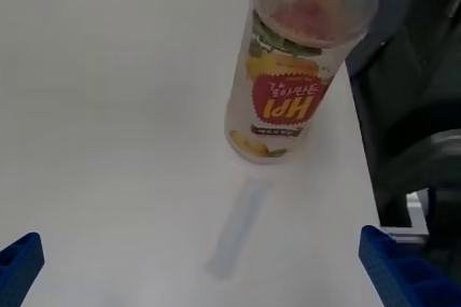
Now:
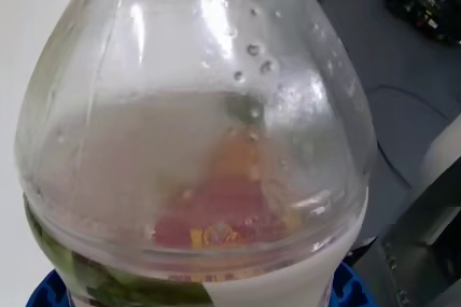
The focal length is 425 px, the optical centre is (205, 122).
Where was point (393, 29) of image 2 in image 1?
out of view
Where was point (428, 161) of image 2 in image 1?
out of view
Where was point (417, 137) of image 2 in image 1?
out of view
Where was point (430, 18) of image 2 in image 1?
out of view
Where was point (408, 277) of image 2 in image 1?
[427, 44]
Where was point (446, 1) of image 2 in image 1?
out of view
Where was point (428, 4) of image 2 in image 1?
out of view
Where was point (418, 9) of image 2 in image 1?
out of view
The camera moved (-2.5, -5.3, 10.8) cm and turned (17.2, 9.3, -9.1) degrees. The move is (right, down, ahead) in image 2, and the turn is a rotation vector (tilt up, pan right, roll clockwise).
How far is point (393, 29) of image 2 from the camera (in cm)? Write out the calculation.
Match in image 1: out of view, so can't triangulate
Depth by eye ≈ 290.6 cm
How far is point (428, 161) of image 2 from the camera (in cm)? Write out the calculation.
Match in image 1: out of view, so can't triangulate
Depth by eye ≈ 38.6 cm
